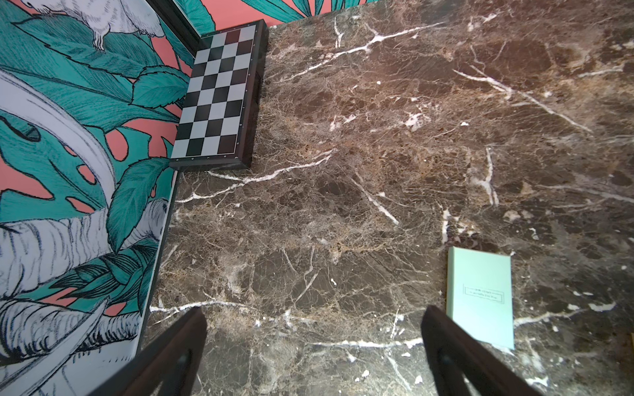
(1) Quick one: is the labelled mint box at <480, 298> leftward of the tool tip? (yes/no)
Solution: No.
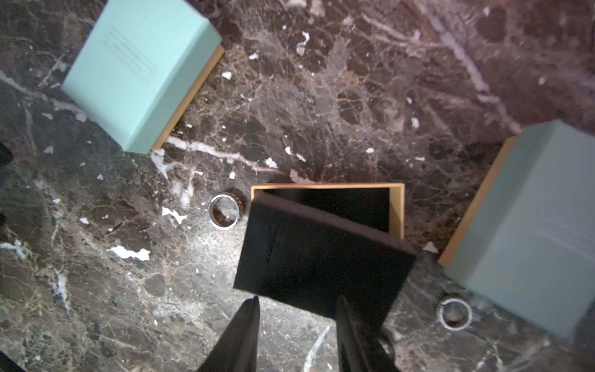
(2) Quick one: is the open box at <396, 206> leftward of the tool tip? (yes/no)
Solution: No.
